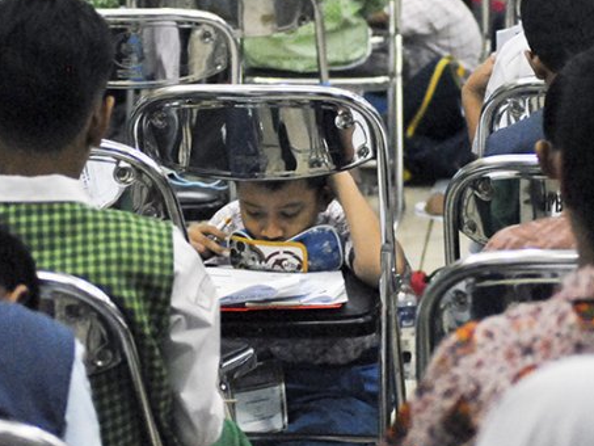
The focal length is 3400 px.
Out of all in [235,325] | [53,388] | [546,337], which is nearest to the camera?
[546,337]

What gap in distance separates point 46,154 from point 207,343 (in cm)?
31

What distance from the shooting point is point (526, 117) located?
466 centimetres

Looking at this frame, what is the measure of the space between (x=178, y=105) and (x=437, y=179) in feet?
14.1

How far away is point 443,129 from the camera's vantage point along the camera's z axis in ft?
29.4

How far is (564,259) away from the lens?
302cm

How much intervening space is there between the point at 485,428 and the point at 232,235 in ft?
11.2

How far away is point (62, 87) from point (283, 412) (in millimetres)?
1385

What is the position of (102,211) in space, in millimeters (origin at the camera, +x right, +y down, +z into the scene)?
(-198, -11, 3476)

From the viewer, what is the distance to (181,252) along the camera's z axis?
11.4ft

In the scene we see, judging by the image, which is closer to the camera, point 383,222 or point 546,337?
point 546,337

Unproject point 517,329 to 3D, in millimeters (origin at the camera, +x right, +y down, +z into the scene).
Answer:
(156, 76, 2405)

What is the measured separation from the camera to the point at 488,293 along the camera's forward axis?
3.13 m

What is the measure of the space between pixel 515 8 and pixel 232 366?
282 cm

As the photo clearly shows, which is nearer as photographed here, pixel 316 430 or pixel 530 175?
pixel 530 175

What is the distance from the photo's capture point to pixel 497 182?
13.6ft

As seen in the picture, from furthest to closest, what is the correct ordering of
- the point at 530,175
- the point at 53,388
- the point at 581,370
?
the point at 530,175 → the point at 53,388 → the point at 581,370

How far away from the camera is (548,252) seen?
3.03 meters

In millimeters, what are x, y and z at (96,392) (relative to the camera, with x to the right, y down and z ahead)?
(-199, 168, 3369)

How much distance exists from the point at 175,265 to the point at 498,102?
160cm

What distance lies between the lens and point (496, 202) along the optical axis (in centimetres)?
416

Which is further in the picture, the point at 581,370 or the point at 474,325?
the point at 474,325

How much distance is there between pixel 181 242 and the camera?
348cm
